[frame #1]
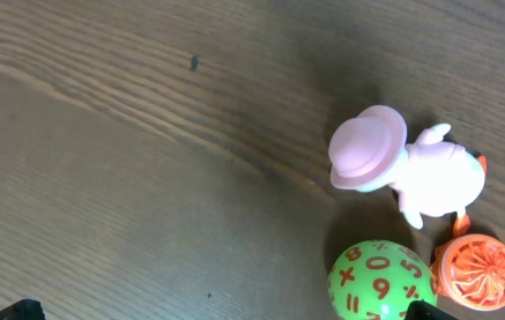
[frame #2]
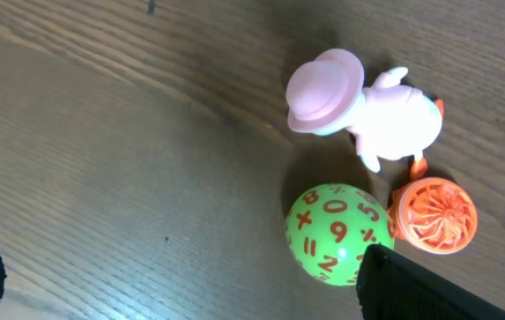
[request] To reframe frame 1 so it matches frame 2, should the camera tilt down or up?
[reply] down
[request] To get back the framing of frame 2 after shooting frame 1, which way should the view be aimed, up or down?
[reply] down
